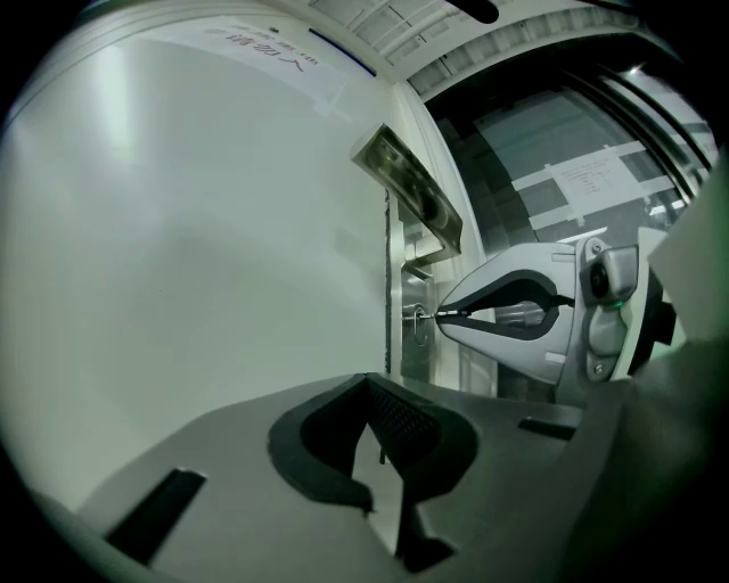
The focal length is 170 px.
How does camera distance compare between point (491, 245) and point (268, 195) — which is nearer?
point (268, 195)

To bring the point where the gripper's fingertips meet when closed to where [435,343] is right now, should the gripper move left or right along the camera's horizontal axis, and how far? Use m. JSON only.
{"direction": "right", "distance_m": 0.068}

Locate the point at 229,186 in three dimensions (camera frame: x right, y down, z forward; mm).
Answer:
(-81, -62, 76)

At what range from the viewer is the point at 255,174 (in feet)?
0.289

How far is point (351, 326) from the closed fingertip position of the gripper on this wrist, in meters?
0.035

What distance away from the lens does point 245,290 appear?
7.8 centimetres

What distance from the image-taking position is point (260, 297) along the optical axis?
83 mm

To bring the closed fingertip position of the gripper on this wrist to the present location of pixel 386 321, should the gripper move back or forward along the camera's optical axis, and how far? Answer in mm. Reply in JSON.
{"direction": "forward", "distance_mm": 39}

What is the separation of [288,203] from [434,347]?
0.189 meters

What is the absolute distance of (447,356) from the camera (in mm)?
184

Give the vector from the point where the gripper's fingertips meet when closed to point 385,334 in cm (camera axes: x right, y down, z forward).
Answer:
(0.8, -1.5, 3.5)

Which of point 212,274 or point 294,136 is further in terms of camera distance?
point 294,136

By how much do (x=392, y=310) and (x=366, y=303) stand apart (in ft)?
0.094

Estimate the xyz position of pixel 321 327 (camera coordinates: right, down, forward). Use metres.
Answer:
(-0.028, 0.024, 0.106)

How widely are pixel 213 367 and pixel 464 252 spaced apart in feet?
0.981

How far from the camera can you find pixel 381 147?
7.1 cm

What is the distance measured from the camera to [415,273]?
16.8 cm

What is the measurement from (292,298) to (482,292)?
0.436ft

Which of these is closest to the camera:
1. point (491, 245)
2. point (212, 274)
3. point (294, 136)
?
point (212, 274)

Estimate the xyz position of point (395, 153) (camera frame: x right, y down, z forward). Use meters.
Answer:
(0.015, -0.072, 0.075)

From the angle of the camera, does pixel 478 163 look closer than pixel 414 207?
No

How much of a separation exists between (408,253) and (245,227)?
137mm

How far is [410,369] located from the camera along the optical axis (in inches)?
5.68

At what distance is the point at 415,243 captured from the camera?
173 millimetres

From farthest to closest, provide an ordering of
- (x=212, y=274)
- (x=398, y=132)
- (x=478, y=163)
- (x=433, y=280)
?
1. (x=478, y=163)
2. (x=398, y=132)
3. (x=433, y=280)
4. (x=212, y=274)

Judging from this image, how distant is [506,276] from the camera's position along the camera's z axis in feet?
0.352

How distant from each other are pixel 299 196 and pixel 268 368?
0.370 feet
